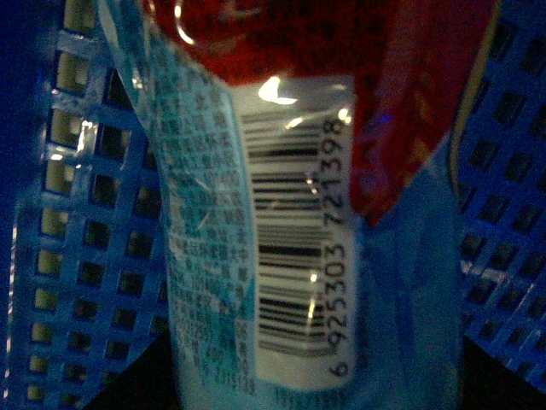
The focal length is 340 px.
Estimate the camera's range to the spot at 74,344. I need it in cm. Leave out the unit.
11.8
please estimate depth for the spot at 130,287
I need it in cm. Leave out the unit.
11.3
What is the depth value of the spot at 47,46? I need it in cm. Leave out the unit.
8.6
